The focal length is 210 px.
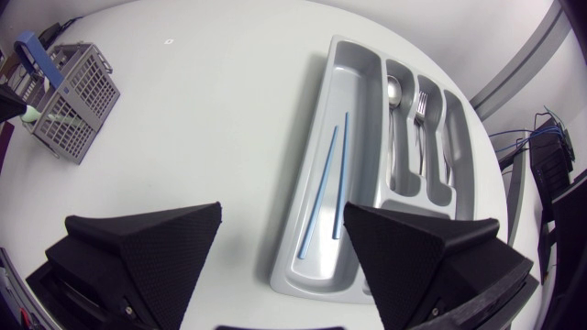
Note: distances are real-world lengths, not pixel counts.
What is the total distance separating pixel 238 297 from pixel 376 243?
0.182 metres

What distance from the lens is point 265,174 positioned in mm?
244

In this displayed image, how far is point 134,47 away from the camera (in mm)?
316

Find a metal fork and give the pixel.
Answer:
(421, 108)

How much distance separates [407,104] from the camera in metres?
0.286

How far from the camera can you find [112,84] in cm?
23.4

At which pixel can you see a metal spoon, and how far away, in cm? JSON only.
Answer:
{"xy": [393, 92], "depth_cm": 30.2}

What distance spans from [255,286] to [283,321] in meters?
0.054

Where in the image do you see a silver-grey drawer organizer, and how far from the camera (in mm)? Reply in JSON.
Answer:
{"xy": [353, 87], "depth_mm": 320}

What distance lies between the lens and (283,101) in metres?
0.291

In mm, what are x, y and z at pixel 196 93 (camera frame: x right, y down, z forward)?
(-130, -89, 279)

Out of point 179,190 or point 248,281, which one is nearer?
point 248,281

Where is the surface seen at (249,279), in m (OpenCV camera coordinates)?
(-0.039, 0.134, 0.193)

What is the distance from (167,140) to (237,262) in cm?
17.6

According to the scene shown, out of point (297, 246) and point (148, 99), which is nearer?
point (297, 246)

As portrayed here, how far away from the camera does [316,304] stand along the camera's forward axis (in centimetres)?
18.7

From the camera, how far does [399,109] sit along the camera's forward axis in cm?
30.4

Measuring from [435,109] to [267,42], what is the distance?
325mm

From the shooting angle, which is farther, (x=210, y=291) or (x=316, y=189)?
(x=316, y=189)

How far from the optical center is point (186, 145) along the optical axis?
0.245m
